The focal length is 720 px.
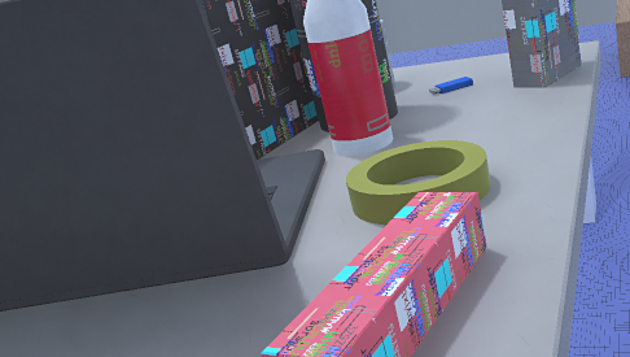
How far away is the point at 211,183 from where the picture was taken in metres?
0.464

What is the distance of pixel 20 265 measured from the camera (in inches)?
20.19

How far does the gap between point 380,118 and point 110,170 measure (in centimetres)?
29.1

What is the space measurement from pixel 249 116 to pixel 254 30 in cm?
8.8

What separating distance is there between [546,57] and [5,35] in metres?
0.528

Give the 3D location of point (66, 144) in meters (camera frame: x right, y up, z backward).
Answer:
(-0.150, 0.020, -0.458)

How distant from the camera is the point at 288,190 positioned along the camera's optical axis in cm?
60.1

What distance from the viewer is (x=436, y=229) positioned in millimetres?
399

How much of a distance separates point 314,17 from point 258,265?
10.13 inches

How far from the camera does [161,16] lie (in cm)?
40.9

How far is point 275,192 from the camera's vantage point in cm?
60.2

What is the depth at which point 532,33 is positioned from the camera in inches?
29.04

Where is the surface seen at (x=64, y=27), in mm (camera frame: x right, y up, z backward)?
(-138, 83, -418)

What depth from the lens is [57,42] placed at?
0.423m
